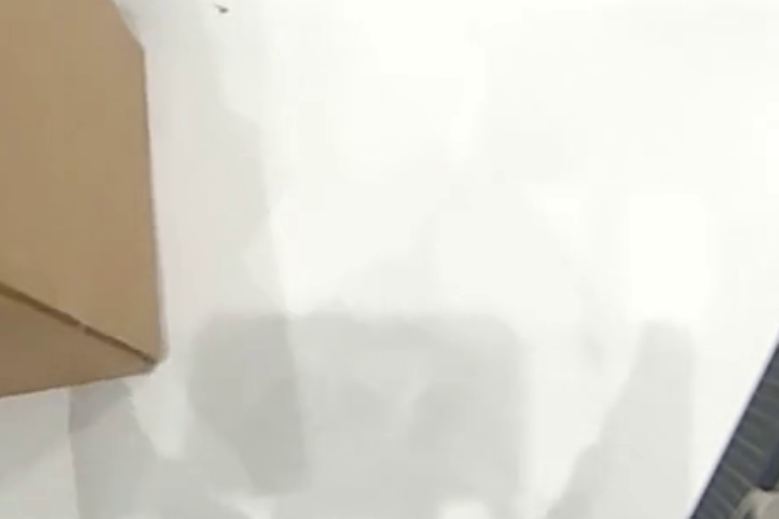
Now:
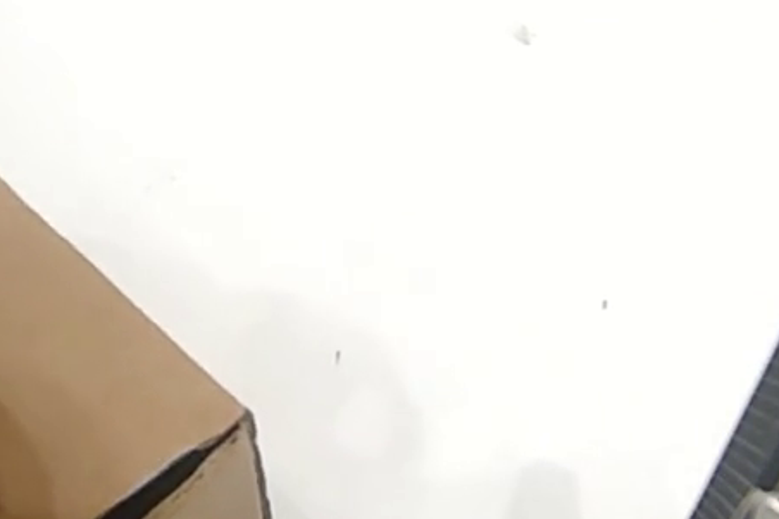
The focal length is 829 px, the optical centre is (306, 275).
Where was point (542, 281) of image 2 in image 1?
out of view
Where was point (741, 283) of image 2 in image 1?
out of view
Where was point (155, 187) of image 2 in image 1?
out of view
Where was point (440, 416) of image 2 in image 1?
out of view
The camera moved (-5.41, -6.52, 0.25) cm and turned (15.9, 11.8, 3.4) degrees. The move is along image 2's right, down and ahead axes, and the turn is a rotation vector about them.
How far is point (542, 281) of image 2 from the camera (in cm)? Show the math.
Match in image 1: out of view, so can't triangulate
Depth: about 23.9 cm
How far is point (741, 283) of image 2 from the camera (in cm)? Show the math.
Match in image 1: out of view, so can't triangulate
Depth: about 24.2 cm
